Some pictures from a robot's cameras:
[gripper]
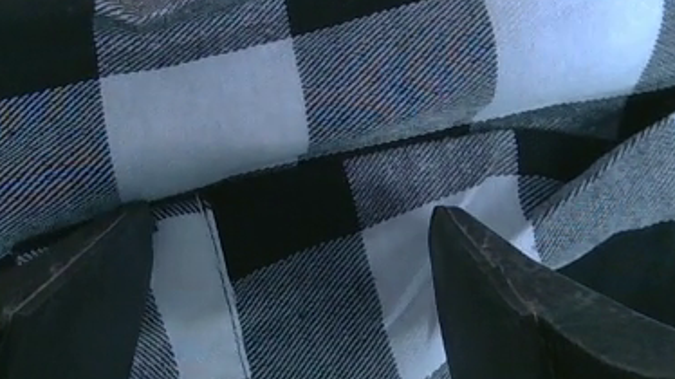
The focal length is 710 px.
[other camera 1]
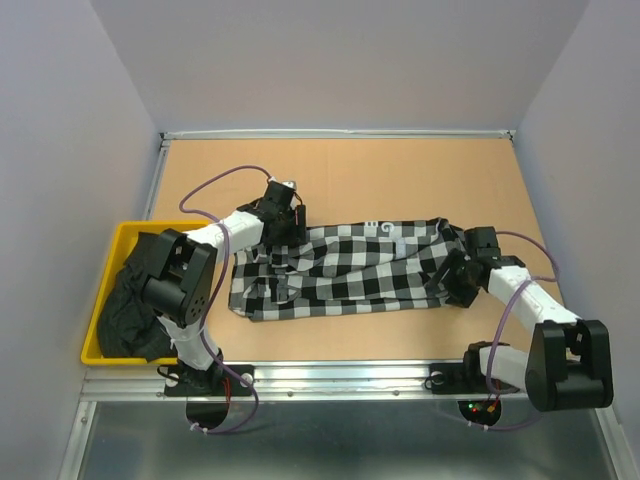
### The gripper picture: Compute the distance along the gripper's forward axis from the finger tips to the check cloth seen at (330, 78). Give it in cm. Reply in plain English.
The check cloth seen at (330, 78) is 2.2 centimeters ahead.

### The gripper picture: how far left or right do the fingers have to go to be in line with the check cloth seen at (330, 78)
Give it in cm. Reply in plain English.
About 0.9 centimeters right, I think.

